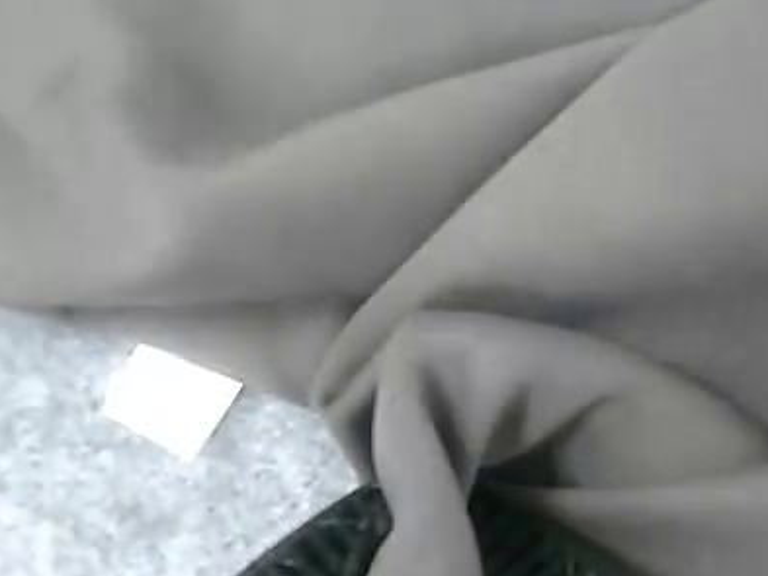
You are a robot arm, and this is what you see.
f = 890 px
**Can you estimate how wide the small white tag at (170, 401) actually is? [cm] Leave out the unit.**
1.5

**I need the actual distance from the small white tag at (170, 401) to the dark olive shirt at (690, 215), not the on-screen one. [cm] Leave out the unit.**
7.9

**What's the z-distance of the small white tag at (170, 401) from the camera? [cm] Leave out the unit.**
12.4

